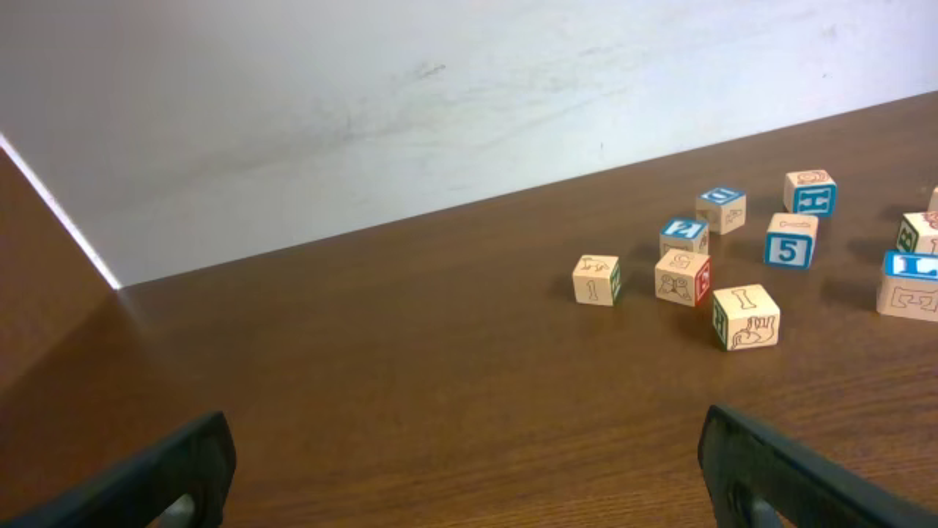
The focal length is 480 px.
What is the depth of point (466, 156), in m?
0.60
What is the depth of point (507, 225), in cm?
55.1
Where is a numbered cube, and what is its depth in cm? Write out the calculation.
Location: (748, 314)
Edge pixels: (742, 286), (750, 347)
Span in pixels = √((750 - 742)² + (347 - 286)²) = 62 px
True span ≈ 4.1 cm
Distance from the camera = focal length × true span / span in pixels = 480 × 4.1 / 62 = 31.7 cm
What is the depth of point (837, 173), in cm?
46.9
